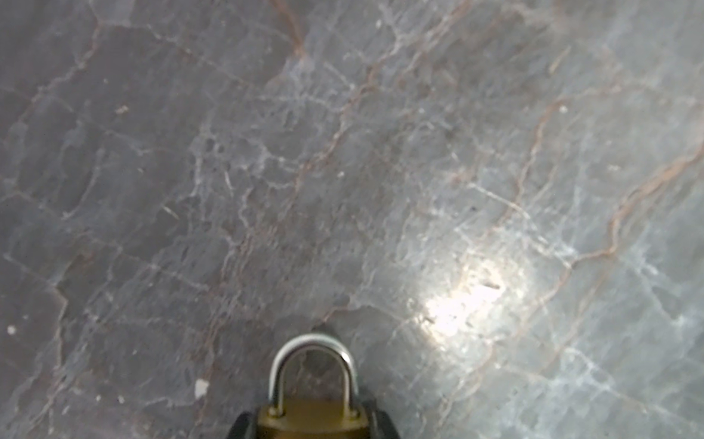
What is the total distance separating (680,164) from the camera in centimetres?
9.6

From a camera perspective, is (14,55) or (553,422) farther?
(553,422)

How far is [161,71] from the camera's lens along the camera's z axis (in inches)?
3.24

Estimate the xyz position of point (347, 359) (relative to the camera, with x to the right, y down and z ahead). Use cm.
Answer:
(-0.2, 3.1, 9.5)

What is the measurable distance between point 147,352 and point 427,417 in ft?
0.226

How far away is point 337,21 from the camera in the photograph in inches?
3.32

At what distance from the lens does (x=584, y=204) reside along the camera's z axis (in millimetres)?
95

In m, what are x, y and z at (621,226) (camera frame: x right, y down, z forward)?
(0.059, 0.001, 0.097)

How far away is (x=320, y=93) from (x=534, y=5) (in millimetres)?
48

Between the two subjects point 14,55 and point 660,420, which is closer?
point 14,55

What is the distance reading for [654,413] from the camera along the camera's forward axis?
105 mm

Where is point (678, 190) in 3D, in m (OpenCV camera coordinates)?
(0.071, -0.006, 0.097)

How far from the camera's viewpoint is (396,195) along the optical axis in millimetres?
91

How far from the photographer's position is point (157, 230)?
87mm

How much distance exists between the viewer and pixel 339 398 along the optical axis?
0.097 meters

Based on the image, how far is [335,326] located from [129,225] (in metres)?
0.053

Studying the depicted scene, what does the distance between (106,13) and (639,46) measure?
113 millimetres

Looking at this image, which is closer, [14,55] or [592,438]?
[14,55]

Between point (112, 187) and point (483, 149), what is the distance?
0.083 m

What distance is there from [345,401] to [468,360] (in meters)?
0.030

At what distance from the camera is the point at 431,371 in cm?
9.8
